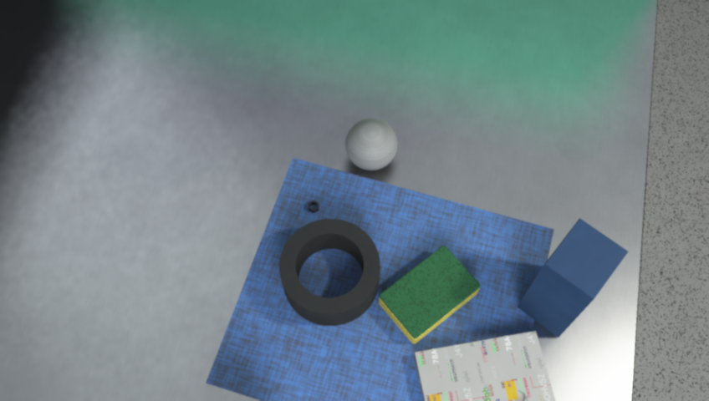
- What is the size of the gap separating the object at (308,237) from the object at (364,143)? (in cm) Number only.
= 8.1
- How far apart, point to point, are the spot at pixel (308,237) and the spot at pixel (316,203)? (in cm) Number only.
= 7.4
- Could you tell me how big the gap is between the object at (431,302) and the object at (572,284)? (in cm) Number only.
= 4.8
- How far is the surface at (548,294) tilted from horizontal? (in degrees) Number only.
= 90
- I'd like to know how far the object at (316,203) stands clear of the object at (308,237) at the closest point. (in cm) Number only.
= 3.0
